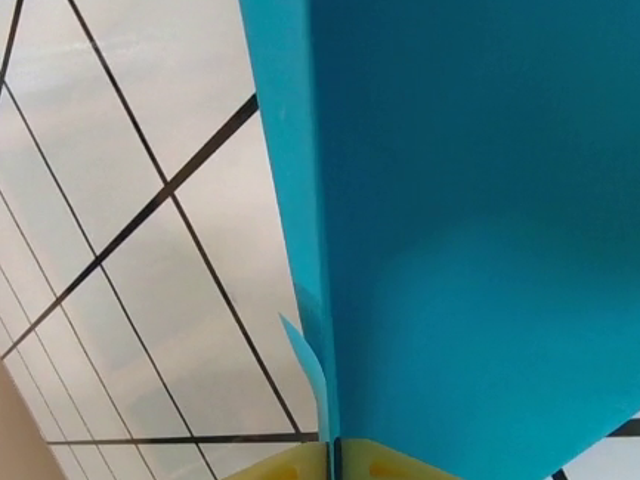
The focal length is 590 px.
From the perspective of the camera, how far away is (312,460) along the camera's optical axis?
8.0 centimetres

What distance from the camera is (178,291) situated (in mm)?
234

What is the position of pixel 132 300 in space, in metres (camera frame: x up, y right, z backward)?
(-0.029, -0.088, -0.273)

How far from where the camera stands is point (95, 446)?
0.45 meters

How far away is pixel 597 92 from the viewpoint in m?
0.09

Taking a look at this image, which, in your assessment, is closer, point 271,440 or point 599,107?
point 599,107

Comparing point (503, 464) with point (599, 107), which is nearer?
point (599, 107)

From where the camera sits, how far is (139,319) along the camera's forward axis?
0.28 metres

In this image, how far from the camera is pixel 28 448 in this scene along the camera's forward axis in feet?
2.03

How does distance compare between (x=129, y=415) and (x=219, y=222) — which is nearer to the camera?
(x=219, y=222)

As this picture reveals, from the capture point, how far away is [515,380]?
0.12 metres

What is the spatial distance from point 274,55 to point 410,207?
5.2 centimetres

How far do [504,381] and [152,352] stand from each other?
7.87 inches

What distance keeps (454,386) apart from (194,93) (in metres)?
0.11

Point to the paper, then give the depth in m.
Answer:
[500,166], 0.105 m

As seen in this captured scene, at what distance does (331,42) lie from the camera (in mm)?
115

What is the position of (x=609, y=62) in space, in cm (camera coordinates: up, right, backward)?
(2.7, 4.4, -8.9)

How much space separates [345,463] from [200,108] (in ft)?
0.41
